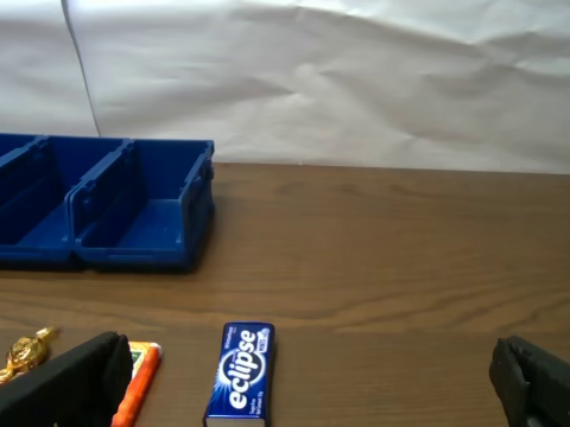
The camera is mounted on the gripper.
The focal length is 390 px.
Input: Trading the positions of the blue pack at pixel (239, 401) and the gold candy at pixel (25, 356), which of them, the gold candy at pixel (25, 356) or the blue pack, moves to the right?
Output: the gold candy
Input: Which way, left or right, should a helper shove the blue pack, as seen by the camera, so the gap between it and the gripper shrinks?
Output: right
